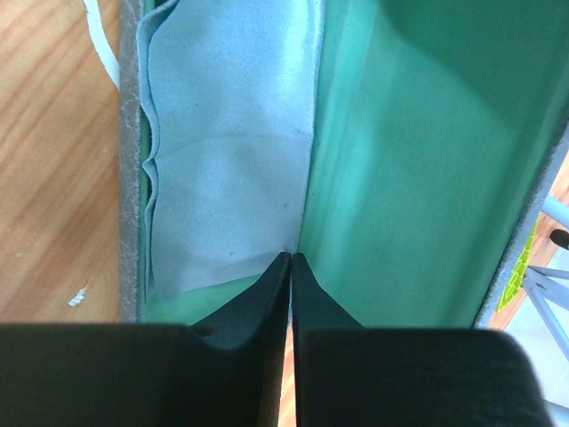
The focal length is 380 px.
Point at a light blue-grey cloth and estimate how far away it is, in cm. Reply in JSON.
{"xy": [228, 51], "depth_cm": 10.9}
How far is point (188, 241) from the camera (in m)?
0.13
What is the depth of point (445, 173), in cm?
10.7
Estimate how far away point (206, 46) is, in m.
0.11
